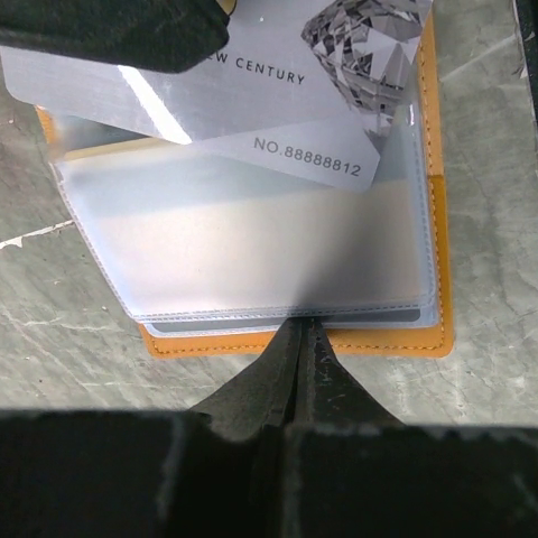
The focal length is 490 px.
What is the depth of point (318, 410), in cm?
7.9
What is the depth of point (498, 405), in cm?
15.6
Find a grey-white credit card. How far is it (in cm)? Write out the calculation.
Location: (283, 105)
Edges: (12, 95), (402, 95)
Span in pixels = 402 - 12 = 390 px
Real span: about 8.7 cm
Depth = focal length * real span / span in pixels = 490 * 8.7 / 390 = 10.9 cm
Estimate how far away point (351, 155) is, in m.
0.107
